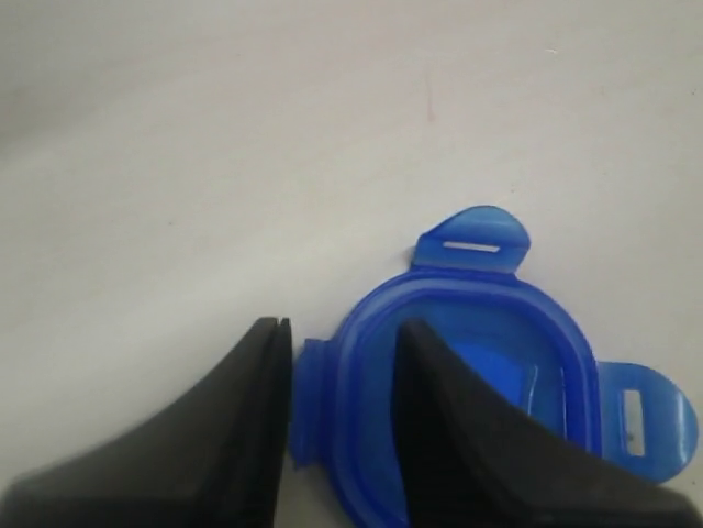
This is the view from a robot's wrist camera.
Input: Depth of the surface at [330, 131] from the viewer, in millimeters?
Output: 181 mm
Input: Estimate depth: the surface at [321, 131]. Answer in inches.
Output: 7.1 in
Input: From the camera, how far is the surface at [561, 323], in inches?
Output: 6.5 in
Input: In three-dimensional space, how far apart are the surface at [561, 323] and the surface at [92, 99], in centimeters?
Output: 16.3 cm
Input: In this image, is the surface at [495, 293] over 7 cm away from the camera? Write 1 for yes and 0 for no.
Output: 1
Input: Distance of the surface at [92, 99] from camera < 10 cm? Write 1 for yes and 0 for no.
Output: 0
